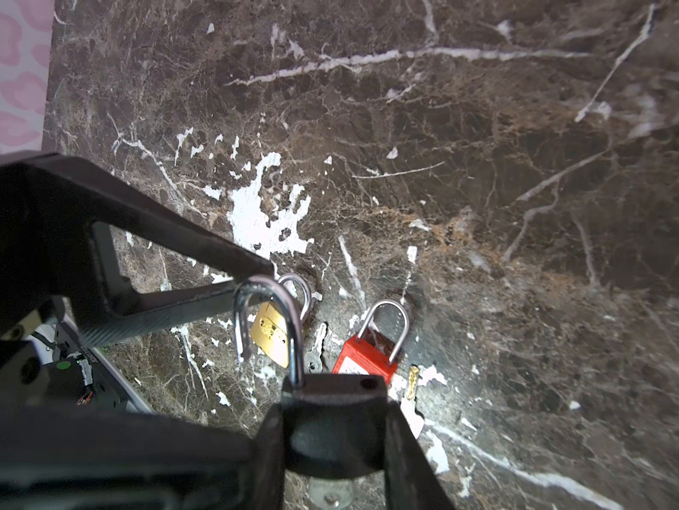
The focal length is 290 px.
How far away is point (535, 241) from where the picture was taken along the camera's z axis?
173 millimetres

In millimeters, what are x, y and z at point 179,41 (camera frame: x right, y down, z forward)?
(-173, -215, 303)

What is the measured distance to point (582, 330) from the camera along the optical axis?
6.48 inches

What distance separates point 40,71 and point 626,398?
83.6cm

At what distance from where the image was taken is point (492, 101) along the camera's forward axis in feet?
0.59

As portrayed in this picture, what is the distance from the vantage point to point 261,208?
10.34 inches

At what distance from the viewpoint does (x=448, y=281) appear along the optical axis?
195mm

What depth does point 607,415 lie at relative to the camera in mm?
162

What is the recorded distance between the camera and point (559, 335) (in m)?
0.17

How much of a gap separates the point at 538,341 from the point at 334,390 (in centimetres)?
15.1

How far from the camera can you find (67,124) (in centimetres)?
42.1

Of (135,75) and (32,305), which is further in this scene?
(135,75)

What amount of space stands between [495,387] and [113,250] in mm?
217

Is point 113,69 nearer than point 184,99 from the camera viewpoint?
No

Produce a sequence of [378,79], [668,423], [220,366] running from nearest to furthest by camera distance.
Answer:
[668,423] → [378,79] → [220,366]

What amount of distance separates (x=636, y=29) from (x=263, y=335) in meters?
0.29

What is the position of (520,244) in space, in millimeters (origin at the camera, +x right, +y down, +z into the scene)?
(109, -6, 176)

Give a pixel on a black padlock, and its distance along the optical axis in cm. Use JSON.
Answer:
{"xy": [332, 420], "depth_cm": 7.9}
